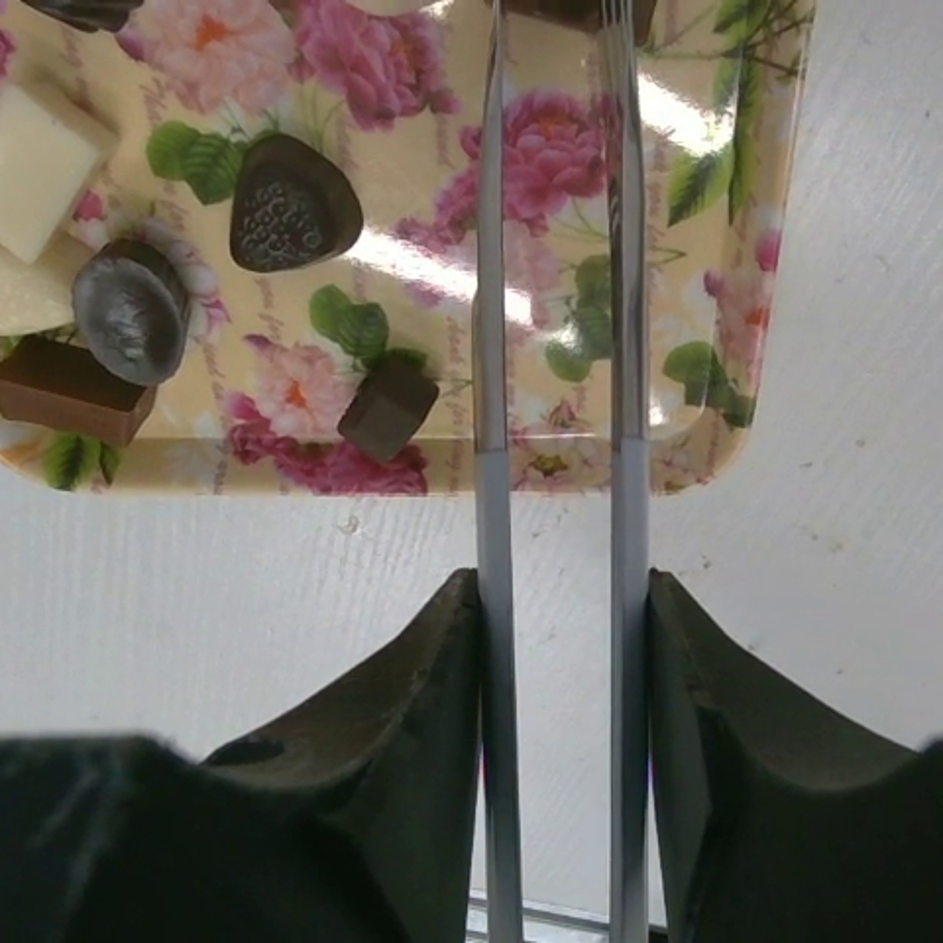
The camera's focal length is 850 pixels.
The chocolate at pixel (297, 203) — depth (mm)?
193 millimetres

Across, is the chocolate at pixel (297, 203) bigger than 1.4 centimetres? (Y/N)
Y

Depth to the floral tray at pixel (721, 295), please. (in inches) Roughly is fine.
9 inches

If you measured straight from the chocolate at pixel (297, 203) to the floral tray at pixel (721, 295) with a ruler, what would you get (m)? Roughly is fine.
0.11 metres

